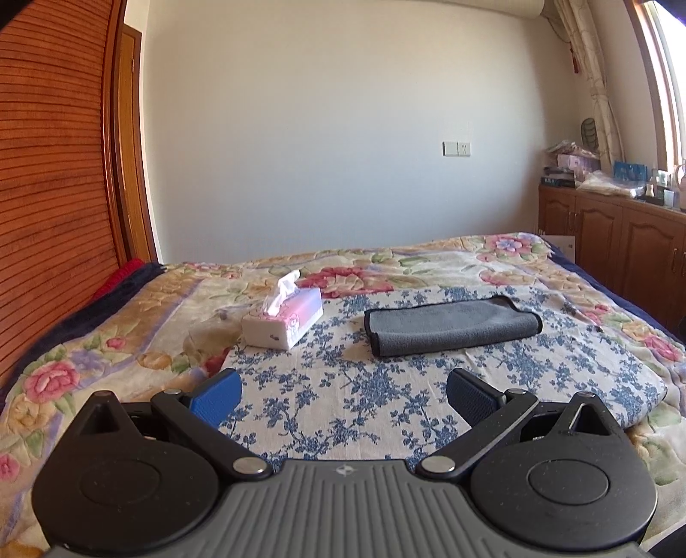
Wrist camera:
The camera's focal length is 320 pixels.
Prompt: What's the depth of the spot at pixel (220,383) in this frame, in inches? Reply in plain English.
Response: The spot at pixel (220,383) is at a depth of 4.6in.

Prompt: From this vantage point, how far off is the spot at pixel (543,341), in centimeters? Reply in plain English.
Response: The camera is separated from the spot at pixel (543,341) by 44.3cm.

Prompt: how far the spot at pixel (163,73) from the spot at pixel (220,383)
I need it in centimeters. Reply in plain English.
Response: The distance separating the spot at pixel (163,73) and the spot at pixel (220,383) is roughly 218.9cm.

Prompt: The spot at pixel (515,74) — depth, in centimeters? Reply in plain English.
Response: In this image, the depth of the spot at pixel (515,74) is roughly 141.0cm.

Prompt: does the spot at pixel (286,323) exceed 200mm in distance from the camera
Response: yes

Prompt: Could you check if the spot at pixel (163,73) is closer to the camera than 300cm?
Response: yes

